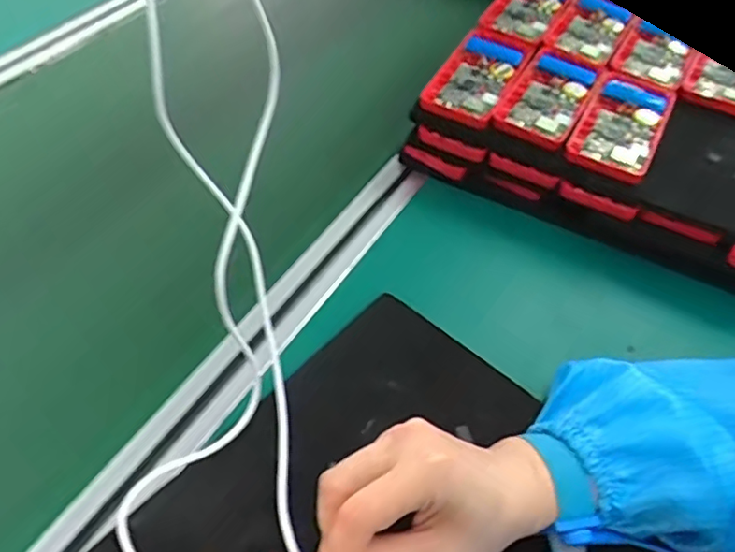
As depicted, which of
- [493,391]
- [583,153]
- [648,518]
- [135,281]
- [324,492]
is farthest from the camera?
[135,281]

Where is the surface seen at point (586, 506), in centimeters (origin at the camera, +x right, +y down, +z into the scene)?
(11.6, 12.2, 32.0)

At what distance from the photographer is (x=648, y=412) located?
0.332 meters

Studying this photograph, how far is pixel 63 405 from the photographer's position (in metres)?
0.538

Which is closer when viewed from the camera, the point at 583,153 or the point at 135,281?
the point at 583,153

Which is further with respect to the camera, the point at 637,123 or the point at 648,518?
the point at 637,123

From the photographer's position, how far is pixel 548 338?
54.8cm

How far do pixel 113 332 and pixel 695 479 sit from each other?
46.0cm

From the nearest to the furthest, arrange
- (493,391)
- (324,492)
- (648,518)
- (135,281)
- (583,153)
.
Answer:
(324,492) → (648,518) → (493,391) → (583,153) → (135,281)

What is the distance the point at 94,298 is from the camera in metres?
0.540

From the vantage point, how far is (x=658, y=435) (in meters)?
0.324

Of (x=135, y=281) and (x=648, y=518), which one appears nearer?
(x=648, y=518)

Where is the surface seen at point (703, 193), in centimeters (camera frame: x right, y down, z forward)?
(31.8, -7.8, 57.4)

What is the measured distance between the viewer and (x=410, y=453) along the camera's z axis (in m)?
0.286

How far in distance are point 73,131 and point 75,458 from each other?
29.5 cm

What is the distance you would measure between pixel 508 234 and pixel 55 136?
16.57 inches

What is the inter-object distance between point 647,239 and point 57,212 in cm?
50.1

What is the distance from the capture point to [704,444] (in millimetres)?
322

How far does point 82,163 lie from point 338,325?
285 millimetres

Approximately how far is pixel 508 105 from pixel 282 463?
1.136 ft

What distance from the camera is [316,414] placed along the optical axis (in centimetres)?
41.1

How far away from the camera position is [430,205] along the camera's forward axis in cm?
54.0

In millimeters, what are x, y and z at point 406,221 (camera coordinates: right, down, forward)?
(36, -51, 561)
